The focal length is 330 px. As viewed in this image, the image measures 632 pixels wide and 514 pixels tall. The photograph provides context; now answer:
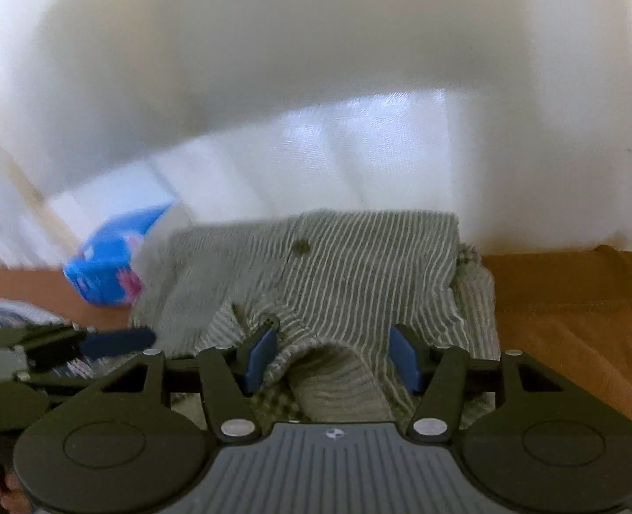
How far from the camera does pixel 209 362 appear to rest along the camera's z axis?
0.281ft

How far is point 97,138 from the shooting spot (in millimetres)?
216

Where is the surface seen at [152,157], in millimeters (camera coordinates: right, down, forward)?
(-127, -77, 221)

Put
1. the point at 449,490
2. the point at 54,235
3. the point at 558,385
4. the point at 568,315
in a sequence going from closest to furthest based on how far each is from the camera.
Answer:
1. the point at 449,490
2. the point at 558,385
3. the point at 568,315
4. the point at 54,235

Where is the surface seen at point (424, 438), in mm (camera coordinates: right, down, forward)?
(20, 35, 53)

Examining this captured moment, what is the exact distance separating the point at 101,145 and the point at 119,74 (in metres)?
0.07

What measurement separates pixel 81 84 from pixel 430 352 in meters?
0.28

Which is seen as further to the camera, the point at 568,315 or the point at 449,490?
the point at 568,315

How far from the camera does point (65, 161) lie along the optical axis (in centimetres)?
24.5

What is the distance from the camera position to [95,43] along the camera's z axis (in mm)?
153

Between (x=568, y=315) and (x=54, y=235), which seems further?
(x=54, y=235)

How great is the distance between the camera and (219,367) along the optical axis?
83 mm

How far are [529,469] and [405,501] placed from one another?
23mm

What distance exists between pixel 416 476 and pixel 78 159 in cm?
33.6

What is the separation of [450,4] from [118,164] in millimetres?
264

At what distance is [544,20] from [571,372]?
182 mm

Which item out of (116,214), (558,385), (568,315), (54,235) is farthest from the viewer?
(54,235)

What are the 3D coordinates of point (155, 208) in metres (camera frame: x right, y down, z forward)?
(-0.142, -0.043, 0.262)

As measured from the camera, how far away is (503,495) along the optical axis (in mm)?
35

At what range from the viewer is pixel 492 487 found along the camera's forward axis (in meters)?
0.04

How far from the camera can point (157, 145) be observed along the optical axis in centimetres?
21.4

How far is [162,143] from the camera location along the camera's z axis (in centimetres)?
21.2

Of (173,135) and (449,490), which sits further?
(173,135)
